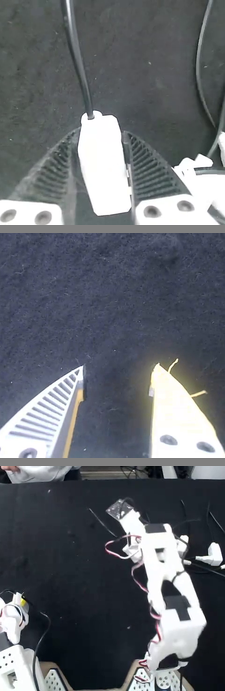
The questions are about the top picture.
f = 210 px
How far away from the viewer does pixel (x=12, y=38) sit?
It's 5.6 inches away.

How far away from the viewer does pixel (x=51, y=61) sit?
It's 5.8 inches away.

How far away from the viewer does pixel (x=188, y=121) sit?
It's 6.8 inches away.

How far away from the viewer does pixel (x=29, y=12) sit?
It's 5.5 inches away.

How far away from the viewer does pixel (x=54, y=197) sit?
It's 3.2 inches away.

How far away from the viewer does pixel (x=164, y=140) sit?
It's 6.8 inches away.

